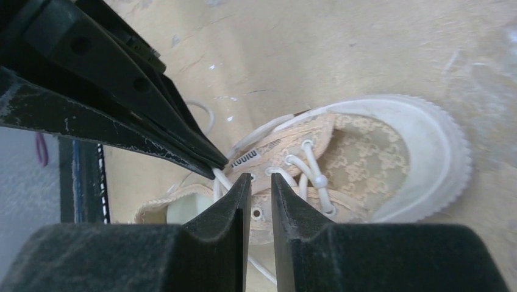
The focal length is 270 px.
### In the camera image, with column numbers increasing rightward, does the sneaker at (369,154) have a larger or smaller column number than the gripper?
larger

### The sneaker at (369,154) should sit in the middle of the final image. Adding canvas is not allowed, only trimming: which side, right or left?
left

